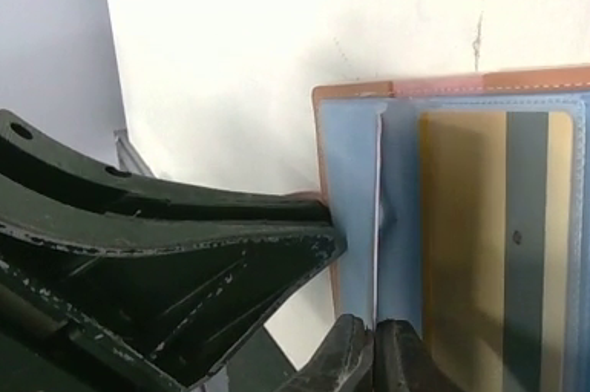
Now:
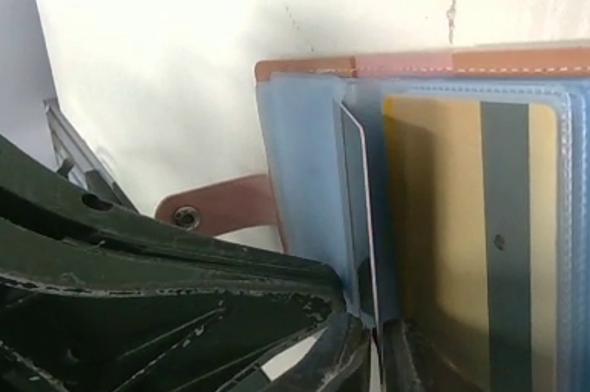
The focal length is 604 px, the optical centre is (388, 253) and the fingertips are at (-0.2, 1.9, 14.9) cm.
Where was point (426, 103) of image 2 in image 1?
[458, 115]
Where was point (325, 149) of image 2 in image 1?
[367, 159]
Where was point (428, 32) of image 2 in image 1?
[457, 60]
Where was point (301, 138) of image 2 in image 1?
[347, 150]
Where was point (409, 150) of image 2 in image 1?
[442, 156]
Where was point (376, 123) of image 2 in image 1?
[411, 135]
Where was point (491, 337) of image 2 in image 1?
[505, 329]
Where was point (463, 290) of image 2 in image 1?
[483, 283]
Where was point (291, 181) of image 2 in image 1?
[339, 186]
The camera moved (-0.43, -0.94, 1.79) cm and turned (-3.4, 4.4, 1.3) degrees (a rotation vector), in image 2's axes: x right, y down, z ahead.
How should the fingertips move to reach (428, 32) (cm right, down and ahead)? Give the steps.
In image 1: (457, 60)
Lens distortion: small
Without the rotation = (457, 60) rotated by (3.4, -4.4, -1.3) degrees = (406, 20)
Parallax in x = 406 - 428 = -22 px
Pixels from centre = 406 - 388 = 18 px
Depth = (focal length * move right - pixels from centre * move ahead) / parallax = (604 * (-0.43) - 18 * 1.79) / (-22) = (-259.72 - 32.22) / (-22) = -291.94 / (-22) = 13.3 cm
Right of the camera = (x - centre x) * depth / focal length = (428 - 388) * 13.3 / 604 = 0.9 cm
Down from the camera = (y - centre y) * depth / focal length = (32 - 253) * 13.3 / 604 = -4.9 cm
Offset = (right, down, depth) - fingertips = (0.9, -4.9, 13.3) - (-0.2, 1.9, 14.9) = (1.1, -6.8, -1.6) cm
Would closing now pinch that exact spot? no
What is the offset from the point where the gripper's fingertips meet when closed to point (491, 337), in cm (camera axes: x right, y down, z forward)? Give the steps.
In image 1: (505, 329)
Lens distortion: small
Without the rotation = (505, 329) rotated by (3.4, -4.4, -1.3) degrees = (458, 290)
Parallax in y = 290 - 337 = -47 px
Pixels from centre = 290 - 253 = 37 px
Depth = (focal length * move down - pixels from centre * move ahead) / parallax = (604 * (-0.94) - 37 * 1.79) / (-47) = (-567.76 - 66.23) / (-47) = -633.99 / (-47) = 13.5 cm
Right of the camera = (x - centre x) * depth / focal length = (491 - 388) * 13.5 / 604 = 2.3 cm
Down from the camera = (y - centre y) * depth / focal length = (337 - 253) * 13.5 / 604 = 1.9 cm
Offset = (right, down, depth) - fingertips = (2.3, 1.9, 13.5) - (-0.2, 1.9, 14.9) = (2.5, 0.0, -1.4) cm
Would closing now pinch that exact spot? maybe
